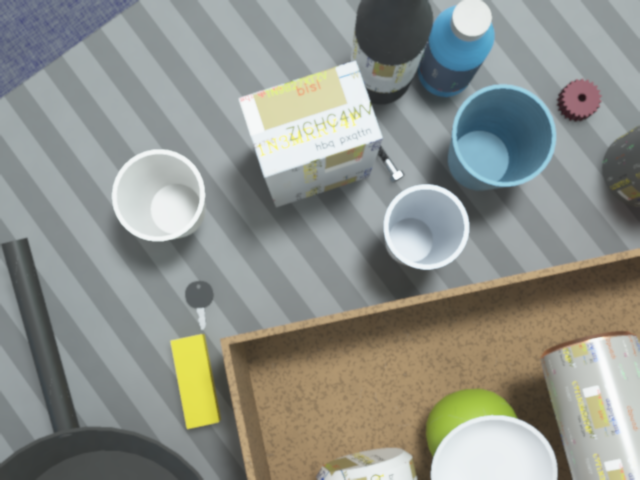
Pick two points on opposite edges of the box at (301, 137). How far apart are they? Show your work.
Actual span ≈ 9.0 cm
Opposite edges: (257, 152), (373, 114)
Apparent span = √((373 − 257)² + (152 − 114)²) = 122 px
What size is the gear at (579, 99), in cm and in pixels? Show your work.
Actual span ≈ 4.2 cm
Opposite edges: (560, 114), (597, 86)
Apparent span = √((597 − 560)² + (114 − 86)²) = 46 px
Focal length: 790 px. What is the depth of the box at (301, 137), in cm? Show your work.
Distance from the camera = focal length × actual span ÷ apparent span = 790 × 9.0 ÷ 122 = 58.3 cm
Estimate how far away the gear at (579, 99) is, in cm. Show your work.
Distance from the camera = focal length × actual span ÷ apparent span = 790 × 4.2 ÷ 46 = 72.1 cm
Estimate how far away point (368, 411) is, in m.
0.712
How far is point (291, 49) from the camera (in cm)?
74.8
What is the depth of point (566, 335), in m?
0.719
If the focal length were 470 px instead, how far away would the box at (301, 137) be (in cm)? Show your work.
Distance from the camera = focal length × actual span ÷ apparent span = 470 × 9.0 ÷ 122 = 34.7 cm
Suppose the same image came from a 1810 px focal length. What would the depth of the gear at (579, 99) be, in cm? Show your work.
Distance from the camera = focal length × actual span ÷ apparent span = 1810 × 4.2 ÷ 46 = 165.3 cm
